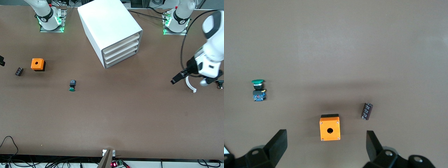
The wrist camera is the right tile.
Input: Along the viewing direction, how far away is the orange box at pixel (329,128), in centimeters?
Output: 50.6 cm
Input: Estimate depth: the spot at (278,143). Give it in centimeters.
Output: 12.8 cm
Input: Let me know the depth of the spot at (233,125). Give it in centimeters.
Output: 54.7 cm
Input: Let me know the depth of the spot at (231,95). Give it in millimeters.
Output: 524 mm
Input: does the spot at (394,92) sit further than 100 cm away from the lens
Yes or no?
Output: no
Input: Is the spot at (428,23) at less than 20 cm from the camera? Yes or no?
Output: no
